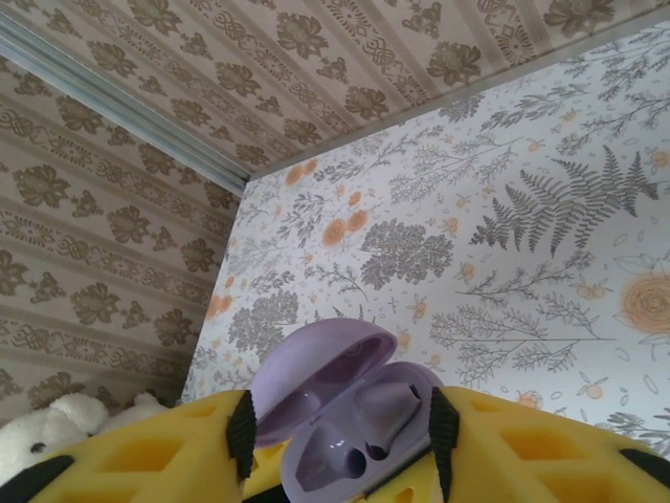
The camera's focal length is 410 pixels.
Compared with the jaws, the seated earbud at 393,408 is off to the right.
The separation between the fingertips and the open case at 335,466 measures 2 centimeters.
